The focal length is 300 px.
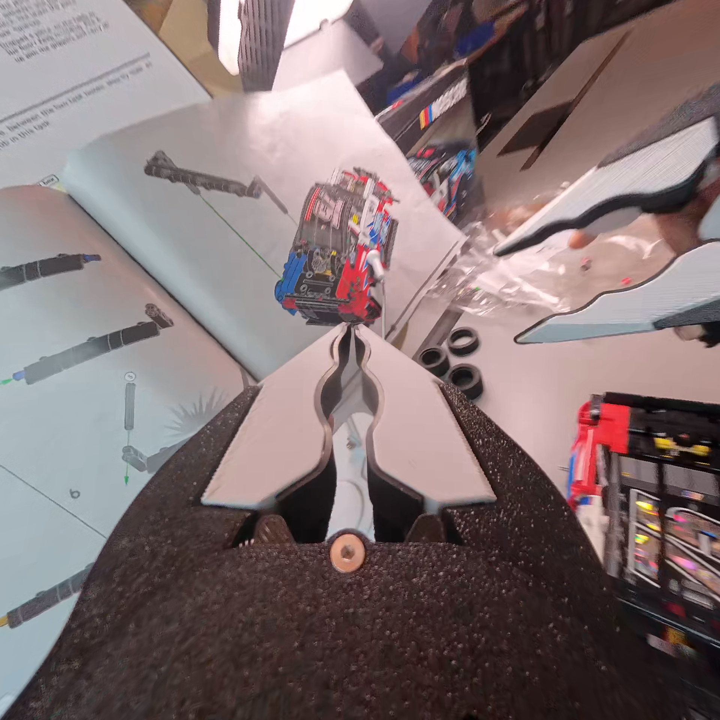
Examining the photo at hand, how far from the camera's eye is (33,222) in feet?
0.47

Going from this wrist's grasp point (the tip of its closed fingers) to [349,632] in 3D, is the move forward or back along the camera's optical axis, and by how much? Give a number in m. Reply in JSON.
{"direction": "back", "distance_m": 0.109}

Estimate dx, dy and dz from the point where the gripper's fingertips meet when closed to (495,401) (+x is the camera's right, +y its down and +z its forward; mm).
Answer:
(156, 61, 193)

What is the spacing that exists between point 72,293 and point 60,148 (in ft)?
0.31

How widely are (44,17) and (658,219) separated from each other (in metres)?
0.39

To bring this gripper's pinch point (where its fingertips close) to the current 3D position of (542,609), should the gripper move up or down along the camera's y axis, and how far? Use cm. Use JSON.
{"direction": "down", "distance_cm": 5.2}

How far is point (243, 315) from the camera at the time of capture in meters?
0.18

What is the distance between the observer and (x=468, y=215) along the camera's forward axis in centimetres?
49.9

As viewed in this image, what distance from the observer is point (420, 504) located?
66mm

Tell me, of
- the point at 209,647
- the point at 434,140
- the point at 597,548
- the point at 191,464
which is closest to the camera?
the point at 209,647

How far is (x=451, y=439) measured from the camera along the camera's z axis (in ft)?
0.26

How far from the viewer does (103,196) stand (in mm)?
156

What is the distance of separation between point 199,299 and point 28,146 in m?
0.12

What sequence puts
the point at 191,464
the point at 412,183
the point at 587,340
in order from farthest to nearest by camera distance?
the point at 587,340 > the point at 412,183 > the point at 191,464

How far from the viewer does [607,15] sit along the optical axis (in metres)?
2.04

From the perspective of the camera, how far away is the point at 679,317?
0.454 ft

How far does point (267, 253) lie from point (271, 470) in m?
0.16

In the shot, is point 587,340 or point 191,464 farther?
point 587,340

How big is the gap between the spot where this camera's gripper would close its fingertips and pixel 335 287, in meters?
0.07

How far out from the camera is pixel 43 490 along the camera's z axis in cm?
13.8

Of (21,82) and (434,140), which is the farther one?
(434,140)

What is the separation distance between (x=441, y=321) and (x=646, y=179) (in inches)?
13.03

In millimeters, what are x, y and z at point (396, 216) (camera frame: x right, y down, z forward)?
(33, -129, 271)

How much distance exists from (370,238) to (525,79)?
4.48 meters

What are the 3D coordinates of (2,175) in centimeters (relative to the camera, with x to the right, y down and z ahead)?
(-18.7, -9.6, 15.8)

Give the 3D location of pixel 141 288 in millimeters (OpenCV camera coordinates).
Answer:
(-119, -39, 164)

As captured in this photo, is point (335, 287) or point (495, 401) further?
point (495, 401)
